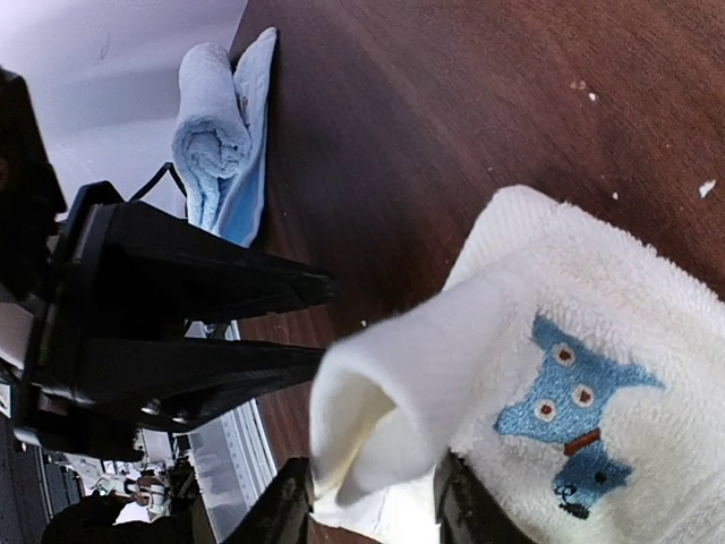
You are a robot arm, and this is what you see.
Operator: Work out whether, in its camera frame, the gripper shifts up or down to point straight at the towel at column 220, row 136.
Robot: up
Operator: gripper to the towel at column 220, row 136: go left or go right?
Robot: left
